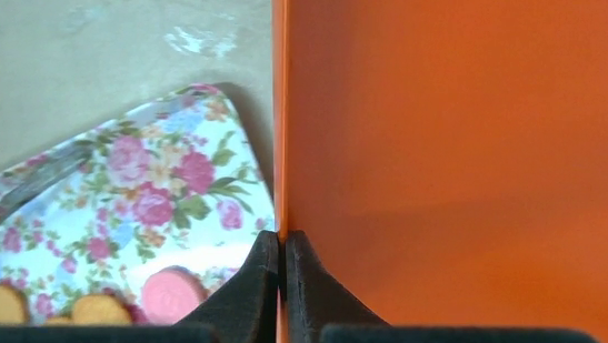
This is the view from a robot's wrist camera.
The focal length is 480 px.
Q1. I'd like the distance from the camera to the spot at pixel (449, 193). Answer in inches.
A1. Approximately 6.3 inches.

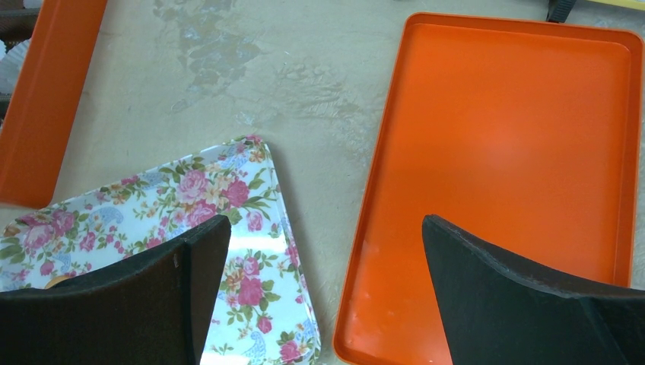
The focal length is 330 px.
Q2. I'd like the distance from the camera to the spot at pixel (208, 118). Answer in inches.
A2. Approximately 13.5 inches.

